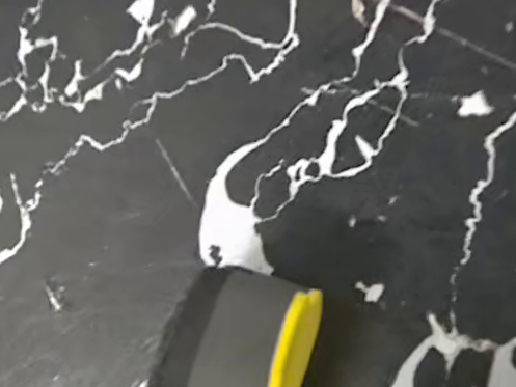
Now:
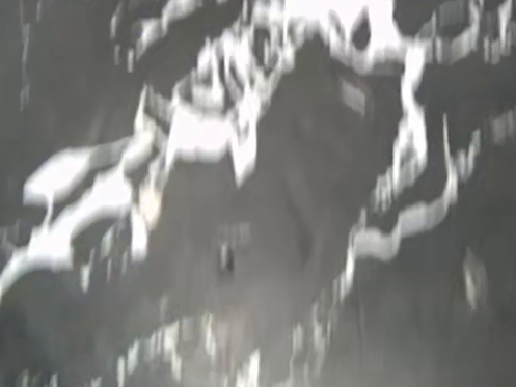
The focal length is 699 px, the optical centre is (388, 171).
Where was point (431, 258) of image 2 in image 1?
[20, 290]
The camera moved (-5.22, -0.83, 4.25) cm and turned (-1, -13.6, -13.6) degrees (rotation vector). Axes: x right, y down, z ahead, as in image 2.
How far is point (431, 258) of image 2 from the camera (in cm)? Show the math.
Match in image 1: (20, 290)
Lens distortion: small, but non-square pixels can throw off triangulation
Depth by eye ≈ 12.1 cm
